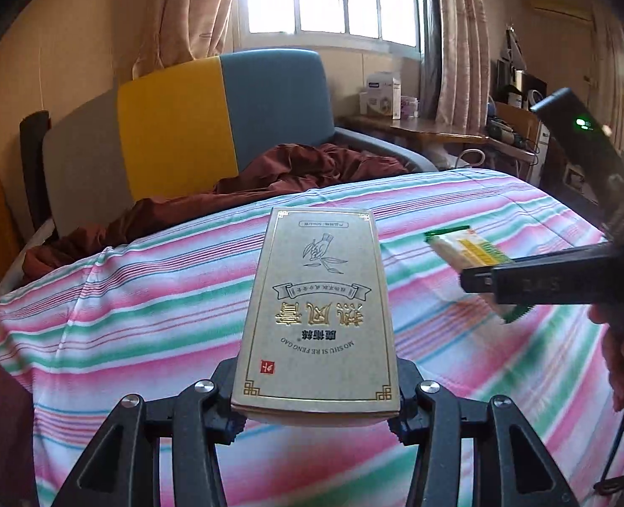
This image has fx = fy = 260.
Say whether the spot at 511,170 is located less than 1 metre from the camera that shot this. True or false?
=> False.
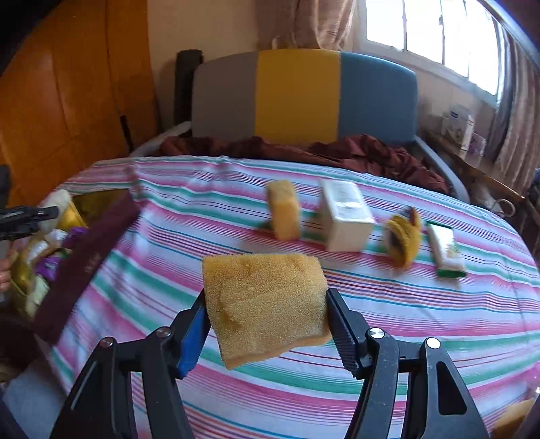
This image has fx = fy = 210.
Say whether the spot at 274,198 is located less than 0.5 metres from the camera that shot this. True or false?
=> True.
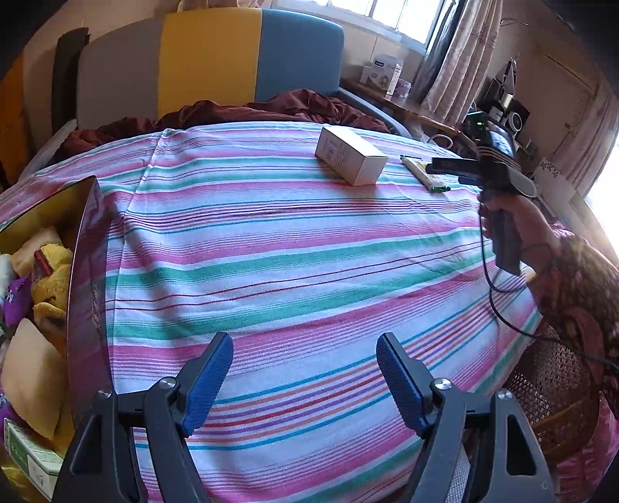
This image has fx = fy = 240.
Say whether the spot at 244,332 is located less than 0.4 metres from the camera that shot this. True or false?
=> True.
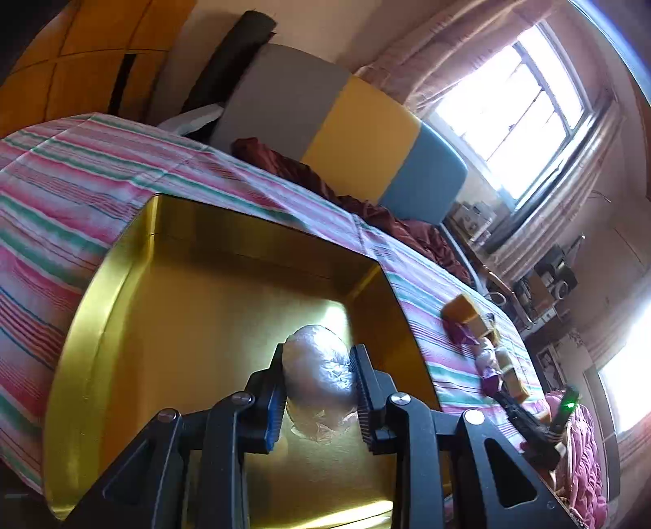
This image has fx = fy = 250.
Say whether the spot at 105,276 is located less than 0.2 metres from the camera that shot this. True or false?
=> True.
